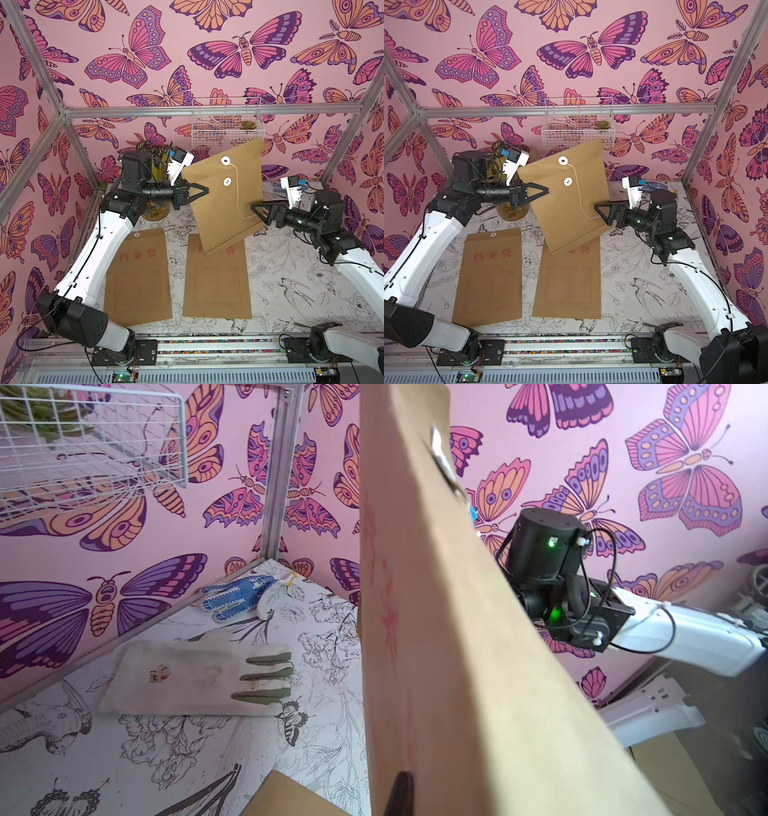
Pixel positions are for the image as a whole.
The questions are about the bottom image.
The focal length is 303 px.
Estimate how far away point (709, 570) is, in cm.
62.2
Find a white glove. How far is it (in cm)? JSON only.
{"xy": [196, 677], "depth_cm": 51.0}
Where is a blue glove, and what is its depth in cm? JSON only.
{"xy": [237, 596], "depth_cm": 66.3}
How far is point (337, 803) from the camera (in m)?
0.47
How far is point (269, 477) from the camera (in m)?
0.73
